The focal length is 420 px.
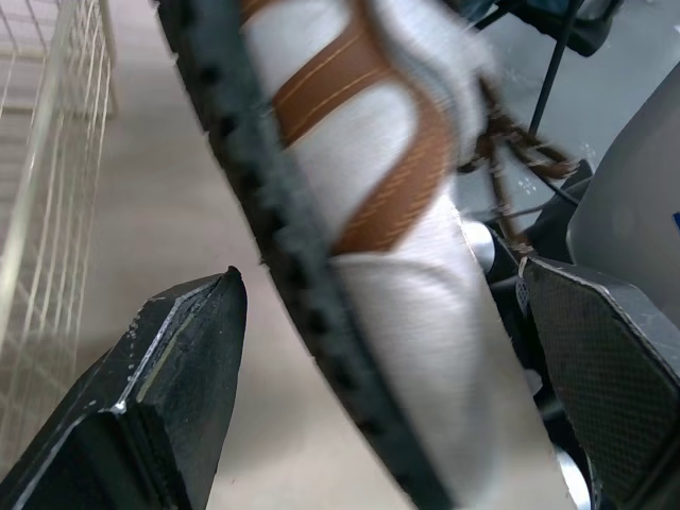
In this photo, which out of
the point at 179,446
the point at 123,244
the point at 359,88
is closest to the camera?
the point at 179,446

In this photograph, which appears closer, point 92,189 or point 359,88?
point 359,88

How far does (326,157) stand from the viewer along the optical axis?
8.4cm

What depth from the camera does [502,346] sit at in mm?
91

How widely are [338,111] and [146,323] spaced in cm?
5.4

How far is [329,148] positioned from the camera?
0.277ft

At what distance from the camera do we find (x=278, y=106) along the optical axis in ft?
0.281

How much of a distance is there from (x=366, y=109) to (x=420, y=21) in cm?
2.6

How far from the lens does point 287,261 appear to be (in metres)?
0.083

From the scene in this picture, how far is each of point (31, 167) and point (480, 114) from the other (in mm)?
116

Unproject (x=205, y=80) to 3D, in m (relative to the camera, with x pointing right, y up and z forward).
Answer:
(-0.028, 0.035, 0.085)

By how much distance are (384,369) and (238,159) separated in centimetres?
5.2

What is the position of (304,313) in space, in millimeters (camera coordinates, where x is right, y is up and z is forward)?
(-8, -12, 83)

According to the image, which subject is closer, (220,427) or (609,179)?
(220,427)

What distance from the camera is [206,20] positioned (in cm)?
8.3

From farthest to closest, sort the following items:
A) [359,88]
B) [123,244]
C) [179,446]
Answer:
[123,244]
[359,88]
[179,446]

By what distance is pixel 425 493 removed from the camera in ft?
0.284

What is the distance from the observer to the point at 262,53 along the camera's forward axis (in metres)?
0.085

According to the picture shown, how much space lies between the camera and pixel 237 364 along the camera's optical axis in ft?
0.315

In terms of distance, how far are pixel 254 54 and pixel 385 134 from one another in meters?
0.032

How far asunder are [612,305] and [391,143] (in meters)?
0.049

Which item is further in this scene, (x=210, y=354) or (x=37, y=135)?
(x=37, y=135)

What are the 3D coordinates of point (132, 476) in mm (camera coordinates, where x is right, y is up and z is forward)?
(-30, -32, 58)
